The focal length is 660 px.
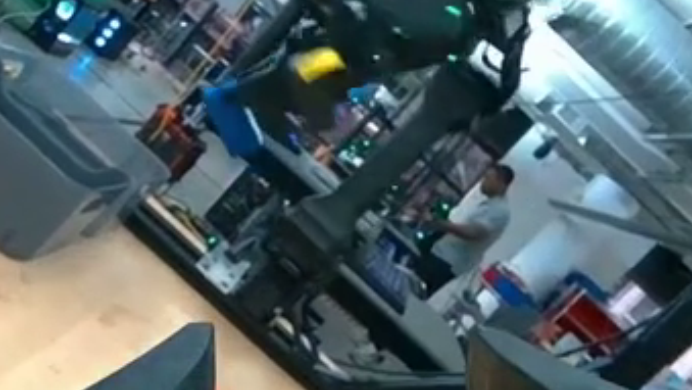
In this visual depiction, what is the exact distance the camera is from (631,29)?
16.128 ft

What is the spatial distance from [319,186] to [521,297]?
3.898 metres

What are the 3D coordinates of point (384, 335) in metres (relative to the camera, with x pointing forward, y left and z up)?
(1.263, -0.072, -0.270)

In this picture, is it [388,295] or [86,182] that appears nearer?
[86,182]

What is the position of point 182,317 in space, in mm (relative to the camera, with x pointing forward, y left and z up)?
(654, 166, -124)

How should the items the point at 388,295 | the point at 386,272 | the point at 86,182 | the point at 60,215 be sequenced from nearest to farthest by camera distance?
1. the point at 60,215
2. the point at 86,182
3. the point at 388,295
4. the point at 386,272

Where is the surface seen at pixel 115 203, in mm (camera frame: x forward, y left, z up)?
(621, 222, -8)

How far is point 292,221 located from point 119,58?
14.158 ft

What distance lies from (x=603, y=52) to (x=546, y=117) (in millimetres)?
572

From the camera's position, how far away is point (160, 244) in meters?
0.756

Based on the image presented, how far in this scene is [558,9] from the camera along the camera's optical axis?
494.0 centimetres

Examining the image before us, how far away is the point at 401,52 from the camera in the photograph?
54.7 centimetres

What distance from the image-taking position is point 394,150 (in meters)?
0.761

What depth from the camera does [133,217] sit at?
74.5cm

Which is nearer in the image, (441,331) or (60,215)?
(60,215)

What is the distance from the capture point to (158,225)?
778mm

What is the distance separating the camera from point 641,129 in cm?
500.7

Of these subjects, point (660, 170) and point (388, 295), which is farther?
point (660, 170)

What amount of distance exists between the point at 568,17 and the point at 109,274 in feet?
15.971

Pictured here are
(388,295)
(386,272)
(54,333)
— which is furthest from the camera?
(386,272)

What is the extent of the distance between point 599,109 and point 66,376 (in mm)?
5071

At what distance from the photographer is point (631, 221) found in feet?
16.101

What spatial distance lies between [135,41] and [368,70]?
4466mm
